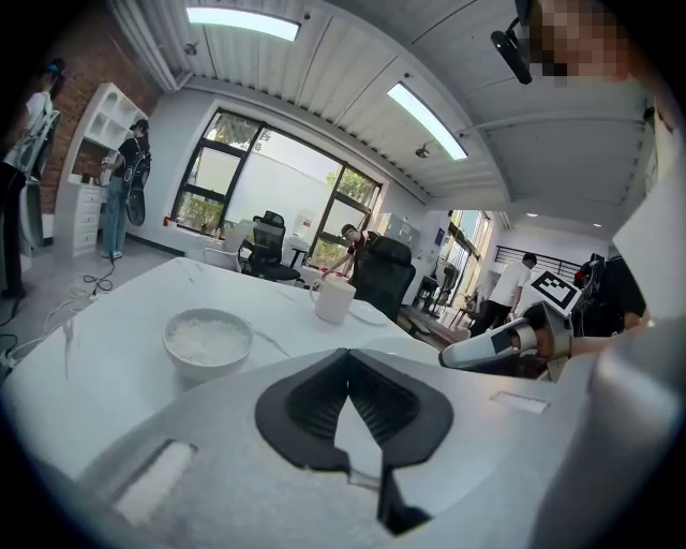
Out of the point at 387,199 and the cream cup at 334,300, the one further from the camera is the point at 387,199.
The camera's distance to the point at 291,261 comes out to 2.21 metres.
In camera coordinates, the point at 369,263 has a depth of 1.26 metres.
